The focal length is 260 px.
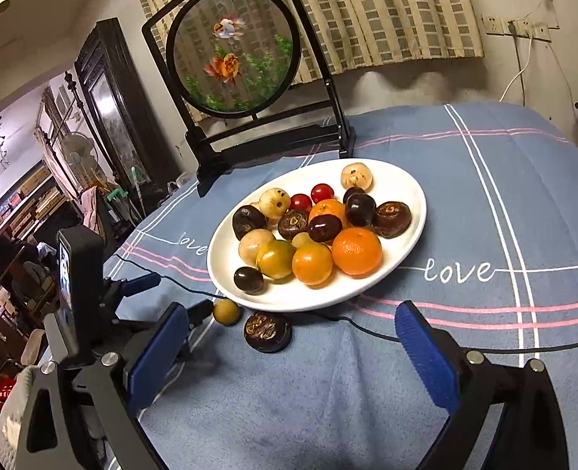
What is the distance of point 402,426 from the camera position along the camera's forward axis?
0.384 ft

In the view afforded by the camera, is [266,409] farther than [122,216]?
No

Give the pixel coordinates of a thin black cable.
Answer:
(504, 351)

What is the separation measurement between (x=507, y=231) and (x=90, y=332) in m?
0.37

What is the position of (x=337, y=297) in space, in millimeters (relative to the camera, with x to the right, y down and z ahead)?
(36, 46, 183)

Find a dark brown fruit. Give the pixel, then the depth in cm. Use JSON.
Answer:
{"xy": [268, 331], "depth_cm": 20.2}

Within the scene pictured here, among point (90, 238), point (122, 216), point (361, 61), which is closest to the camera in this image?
point (90, 238)

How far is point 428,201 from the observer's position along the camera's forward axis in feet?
0.86

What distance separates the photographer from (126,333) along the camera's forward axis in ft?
0.52

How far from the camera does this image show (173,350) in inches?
3.58

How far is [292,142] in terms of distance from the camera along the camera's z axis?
0.50m

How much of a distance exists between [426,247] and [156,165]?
1.68m

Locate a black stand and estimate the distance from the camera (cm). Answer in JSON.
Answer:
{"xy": [272, 139], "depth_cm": 51.3}

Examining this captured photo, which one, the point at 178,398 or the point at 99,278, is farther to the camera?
the point at 178,398

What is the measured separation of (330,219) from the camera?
232 mm

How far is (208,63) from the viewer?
42.2 centimetres

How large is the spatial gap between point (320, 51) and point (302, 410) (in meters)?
0.49

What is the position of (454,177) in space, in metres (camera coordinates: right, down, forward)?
(0.209, -0.072, 0.269)

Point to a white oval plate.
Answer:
(297,296)

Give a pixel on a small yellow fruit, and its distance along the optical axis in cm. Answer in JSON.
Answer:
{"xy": [227, 312], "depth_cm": 24.0}

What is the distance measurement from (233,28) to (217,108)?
0.18 m

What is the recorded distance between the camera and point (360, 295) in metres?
0.22
